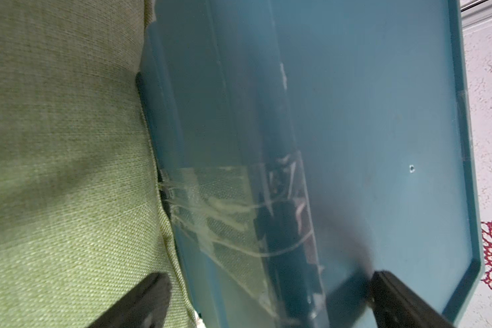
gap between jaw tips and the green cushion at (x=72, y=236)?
11.0 cm.
